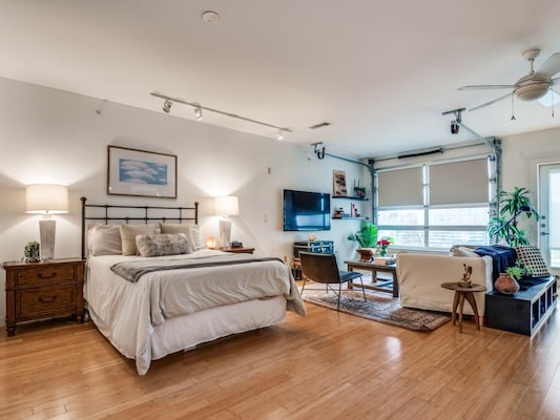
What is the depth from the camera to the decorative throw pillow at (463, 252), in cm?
368.2
